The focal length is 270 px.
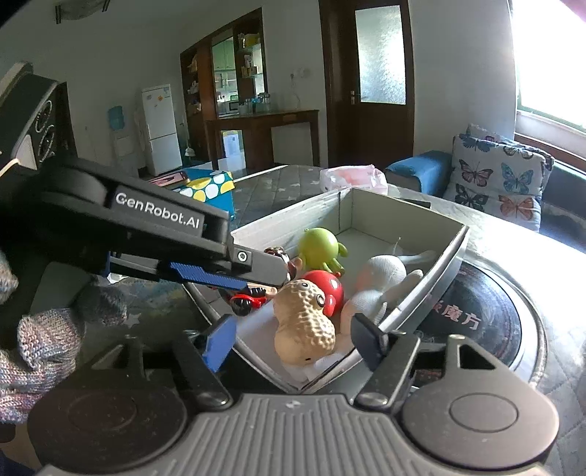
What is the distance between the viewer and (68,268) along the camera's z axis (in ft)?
0.303

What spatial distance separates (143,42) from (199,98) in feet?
4.834

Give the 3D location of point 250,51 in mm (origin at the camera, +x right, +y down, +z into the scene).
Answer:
(-506, -2438, 2674)

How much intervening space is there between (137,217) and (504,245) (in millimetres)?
490

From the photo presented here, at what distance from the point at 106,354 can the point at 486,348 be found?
0.297 meters

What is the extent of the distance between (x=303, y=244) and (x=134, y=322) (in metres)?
0.219

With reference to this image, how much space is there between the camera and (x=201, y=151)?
4.052m

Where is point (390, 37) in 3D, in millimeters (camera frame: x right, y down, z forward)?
(870, -1859, 1724)

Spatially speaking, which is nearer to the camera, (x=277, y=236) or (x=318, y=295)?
(x=318, y=295)

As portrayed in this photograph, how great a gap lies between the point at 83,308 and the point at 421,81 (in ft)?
7.097

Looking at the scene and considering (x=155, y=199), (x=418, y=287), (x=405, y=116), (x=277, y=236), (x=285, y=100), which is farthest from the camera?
(x=285, y=100)

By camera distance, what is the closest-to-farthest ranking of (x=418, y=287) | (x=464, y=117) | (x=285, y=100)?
(x=418, y=287) < (x=464, y=117) < (x=285, y=100)

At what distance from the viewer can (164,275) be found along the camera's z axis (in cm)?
16.2

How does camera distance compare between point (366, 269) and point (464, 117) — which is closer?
point (366, 269)

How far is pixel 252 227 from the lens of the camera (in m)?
0.294

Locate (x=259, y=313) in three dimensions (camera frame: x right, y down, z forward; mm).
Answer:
(-32, 65, 263)

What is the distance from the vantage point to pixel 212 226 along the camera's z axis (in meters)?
0.101

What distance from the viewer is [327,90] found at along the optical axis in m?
2.138

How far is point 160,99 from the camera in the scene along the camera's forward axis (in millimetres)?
3256

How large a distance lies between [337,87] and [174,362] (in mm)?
2607

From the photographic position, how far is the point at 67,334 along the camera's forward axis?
8.7 cm

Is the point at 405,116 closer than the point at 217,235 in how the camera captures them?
No

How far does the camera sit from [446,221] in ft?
0.928
